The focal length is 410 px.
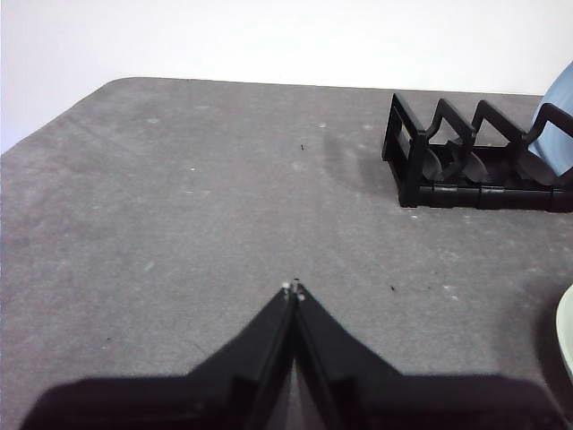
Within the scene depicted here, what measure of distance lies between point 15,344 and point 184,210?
0.169 m

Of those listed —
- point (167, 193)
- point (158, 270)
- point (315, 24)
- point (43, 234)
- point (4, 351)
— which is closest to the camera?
point (4, 351)

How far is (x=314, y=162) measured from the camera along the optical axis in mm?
480

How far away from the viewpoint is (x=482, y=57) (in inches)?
28.28

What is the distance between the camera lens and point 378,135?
555 mm

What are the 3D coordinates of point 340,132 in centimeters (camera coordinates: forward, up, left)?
(56.2, 11.6, -6.6)

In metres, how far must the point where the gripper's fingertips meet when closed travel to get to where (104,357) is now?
0.172

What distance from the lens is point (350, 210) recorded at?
39.4cm

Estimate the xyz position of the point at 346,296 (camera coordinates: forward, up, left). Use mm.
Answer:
(297, -59, -39)

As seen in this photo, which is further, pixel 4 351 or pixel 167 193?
pixel 167 193

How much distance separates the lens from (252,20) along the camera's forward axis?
0.692 metres

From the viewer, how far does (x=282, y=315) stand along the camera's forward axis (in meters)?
0.105

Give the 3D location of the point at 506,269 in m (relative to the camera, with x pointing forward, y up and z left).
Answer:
(0.330, -0.043, -0.172)

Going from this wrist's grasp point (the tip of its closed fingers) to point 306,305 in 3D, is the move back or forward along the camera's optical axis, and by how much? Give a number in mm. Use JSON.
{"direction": "back", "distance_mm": 19}

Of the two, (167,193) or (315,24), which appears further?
(315,24)

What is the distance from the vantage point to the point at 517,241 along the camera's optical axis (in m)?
0.363

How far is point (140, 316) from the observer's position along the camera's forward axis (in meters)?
0.274

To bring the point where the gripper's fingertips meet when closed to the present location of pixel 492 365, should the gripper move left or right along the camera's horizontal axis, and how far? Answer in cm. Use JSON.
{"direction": "right", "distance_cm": 12.4}

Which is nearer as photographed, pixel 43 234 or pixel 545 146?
pixel 43 234

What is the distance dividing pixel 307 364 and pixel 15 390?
0.708 ft

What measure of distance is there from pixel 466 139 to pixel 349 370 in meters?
0.361

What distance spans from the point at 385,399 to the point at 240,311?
9.35 inches

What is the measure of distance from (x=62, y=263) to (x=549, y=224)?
0.428 metres

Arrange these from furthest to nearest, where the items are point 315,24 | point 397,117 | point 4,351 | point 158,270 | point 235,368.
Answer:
point 315,24 → point 397,117 → point 158,270 → point 4,351 → point 235,368

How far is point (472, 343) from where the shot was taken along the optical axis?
0.266m

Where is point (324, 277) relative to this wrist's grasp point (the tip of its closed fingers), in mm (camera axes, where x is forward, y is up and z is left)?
(181, -21, -24)

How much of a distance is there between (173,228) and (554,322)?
303mm
